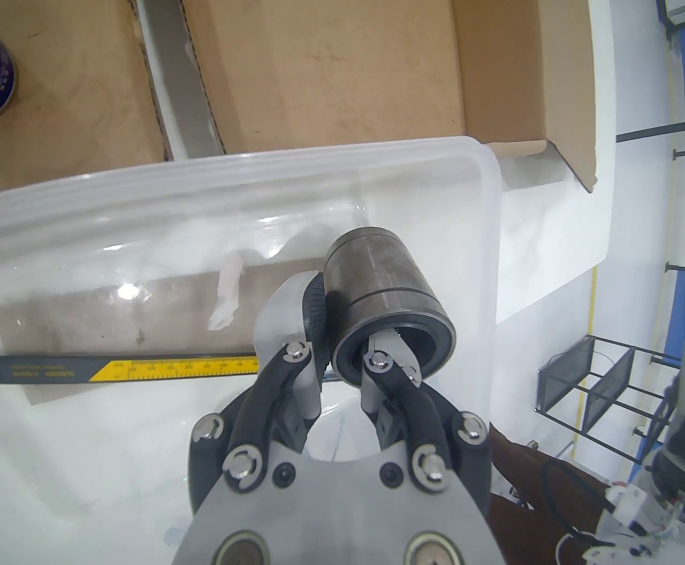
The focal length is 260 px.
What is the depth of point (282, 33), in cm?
14.6
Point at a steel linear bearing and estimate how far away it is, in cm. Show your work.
Location: (382, 288)
Edges: (326, 312), (435, 296)
Size in the image = √((435 − 326)² + (312 − 296)²) = 110 px
True size ≈ 4.9 cm
Depth = focal length × true size / size in the image = 260 × 4.9 / 110 = 11.6 cm
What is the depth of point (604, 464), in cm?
233.5
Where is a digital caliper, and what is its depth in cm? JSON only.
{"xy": [134, 368], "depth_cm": 14.6}
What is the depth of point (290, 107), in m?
0.158
